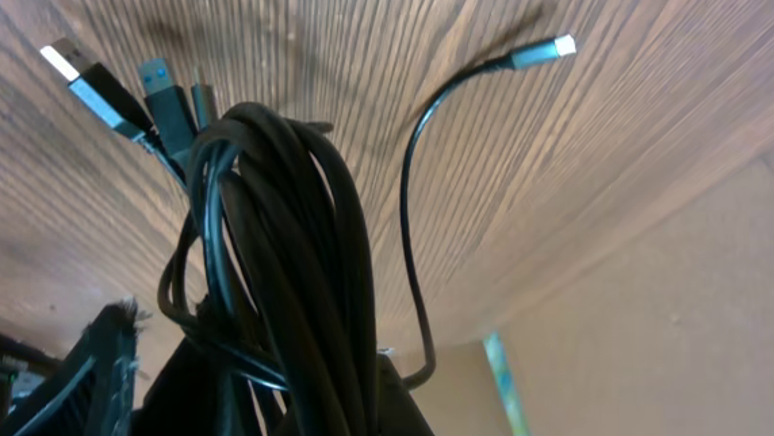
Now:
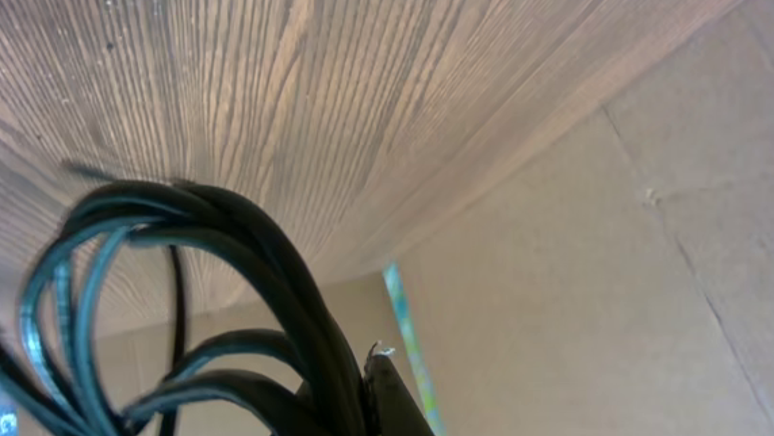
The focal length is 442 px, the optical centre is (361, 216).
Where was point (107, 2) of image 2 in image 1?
[263, 62]
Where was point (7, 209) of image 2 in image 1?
[144, 263]
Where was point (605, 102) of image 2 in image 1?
[765, 149]
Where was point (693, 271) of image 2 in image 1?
out of view
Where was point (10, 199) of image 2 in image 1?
[148, 254]
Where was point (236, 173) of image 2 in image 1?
hidden
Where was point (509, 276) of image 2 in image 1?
[642, 352]
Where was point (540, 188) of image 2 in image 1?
[679, 250]
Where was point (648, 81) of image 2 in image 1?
out of view
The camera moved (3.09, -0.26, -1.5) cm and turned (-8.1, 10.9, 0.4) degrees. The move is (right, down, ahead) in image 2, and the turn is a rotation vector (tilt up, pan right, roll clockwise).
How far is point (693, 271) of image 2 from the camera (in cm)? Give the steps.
In image 1: out of view, so can't triangulate
Depth: about 44.7 cm
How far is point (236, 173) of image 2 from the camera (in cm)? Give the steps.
In image 1: hidden, so can't triangulate
Depth: about 39.4 cm
